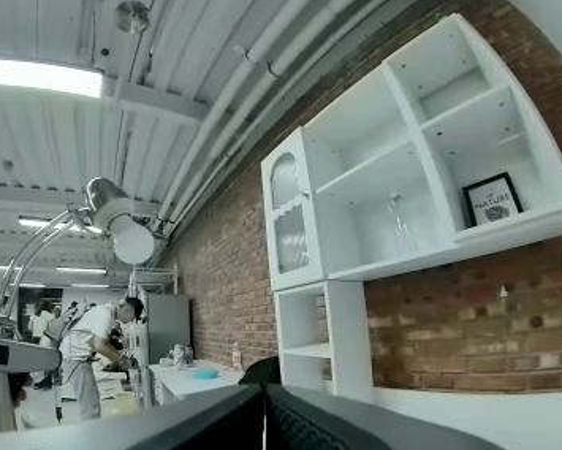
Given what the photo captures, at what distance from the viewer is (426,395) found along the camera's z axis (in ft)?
2.006

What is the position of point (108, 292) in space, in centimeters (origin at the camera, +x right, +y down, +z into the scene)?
(-328.9, 116.3, 379.0)

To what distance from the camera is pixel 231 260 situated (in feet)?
6.539

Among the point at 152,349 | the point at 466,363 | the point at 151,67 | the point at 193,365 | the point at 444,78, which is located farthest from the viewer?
the point at 152,349

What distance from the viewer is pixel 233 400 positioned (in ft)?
0.265

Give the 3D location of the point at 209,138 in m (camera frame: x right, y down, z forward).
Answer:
(-0.619, -0.780, 2.079)

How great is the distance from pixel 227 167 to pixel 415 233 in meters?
1.896

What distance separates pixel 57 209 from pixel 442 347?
4.128 meters

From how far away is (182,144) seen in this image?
2352 mm

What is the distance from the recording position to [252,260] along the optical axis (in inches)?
68.15

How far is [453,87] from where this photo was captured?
0.741 meters

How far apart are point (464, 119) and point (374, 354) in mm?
876

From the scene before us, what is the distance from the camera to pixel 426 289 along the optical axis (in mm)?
776

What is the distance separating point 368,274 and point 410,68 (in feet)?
2.335

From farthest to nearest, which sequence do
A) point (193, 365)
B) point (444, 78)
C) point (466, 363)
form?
point (193, 365) → point (444, 78) → point (466, 363)

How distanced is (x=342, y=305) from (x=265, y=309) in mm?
853

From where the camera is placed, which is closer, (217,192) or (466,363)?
(466,363)

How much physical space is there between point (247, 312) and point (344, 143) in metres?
1.293

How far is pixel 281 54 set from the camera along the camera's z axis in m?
1.269

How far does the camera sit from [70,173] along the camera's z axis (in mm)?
2323

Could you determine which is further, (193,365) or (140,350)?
(140,350)

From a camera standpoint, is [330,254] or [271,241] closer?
[330,254]

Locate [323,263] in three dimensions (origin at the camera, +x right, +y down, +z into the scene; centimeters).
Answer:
(14.4, 12.7, 78.7)
